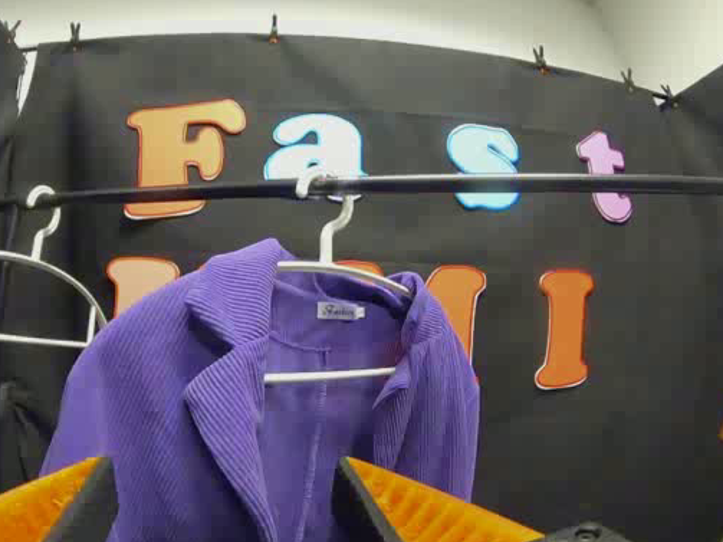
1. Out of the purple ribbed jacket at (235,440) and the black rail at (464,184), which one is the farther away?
The black rail
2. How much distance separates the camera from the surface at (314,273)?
15.2 in
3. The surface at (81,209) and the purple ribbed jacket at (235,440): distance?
33.9 in
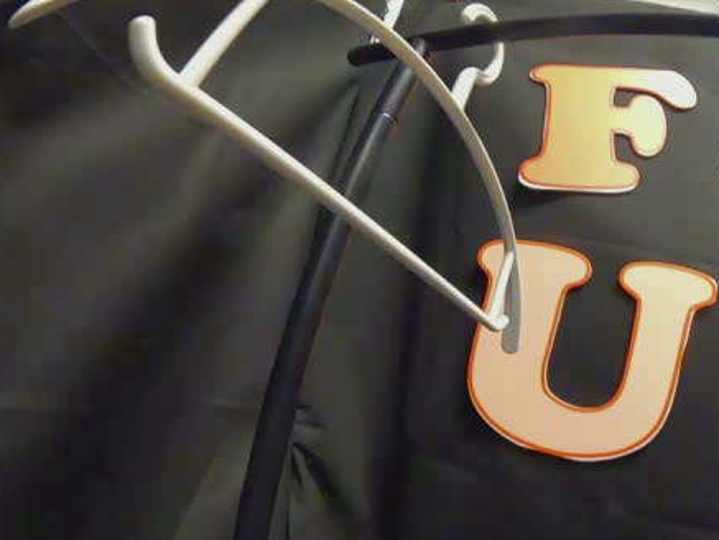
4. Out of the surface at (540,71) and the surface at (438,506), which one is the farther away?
The surface at (540,71)
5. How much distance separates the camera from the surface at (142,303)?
22.6 in
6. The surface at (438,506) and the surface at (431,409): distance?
6.3 in
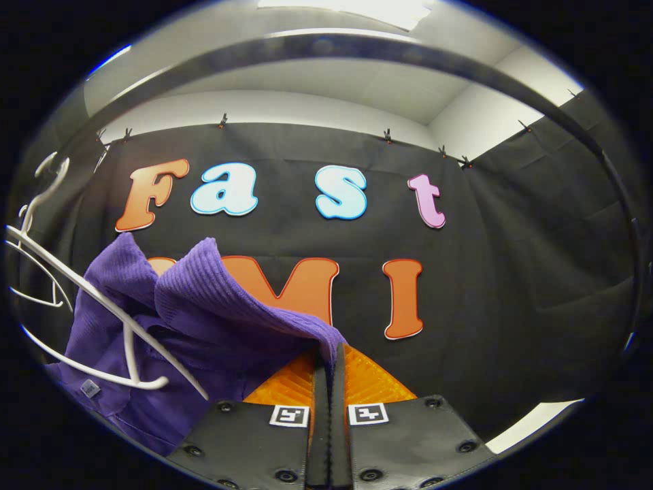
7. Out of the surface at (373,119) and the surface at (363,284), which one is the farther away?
The surface at (373,119)
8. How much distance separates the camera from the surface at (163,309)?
5.2 in
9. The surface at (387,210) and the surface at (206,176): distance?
28.6 in
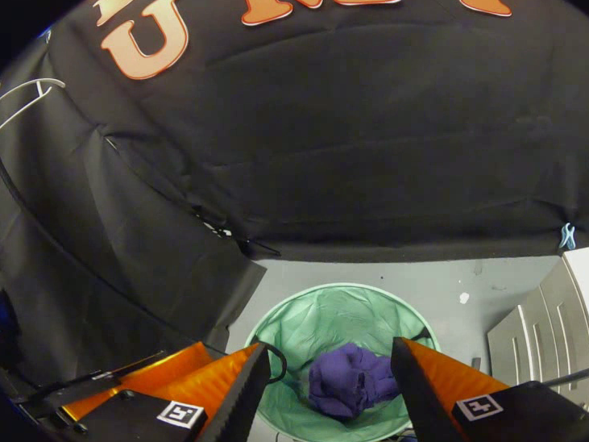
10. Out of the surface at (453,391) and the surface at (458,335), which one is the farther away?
The surface at (458,335)
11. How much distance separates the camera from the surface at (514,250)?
27.9 in
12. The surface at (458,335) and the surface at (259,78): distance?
38.8 in
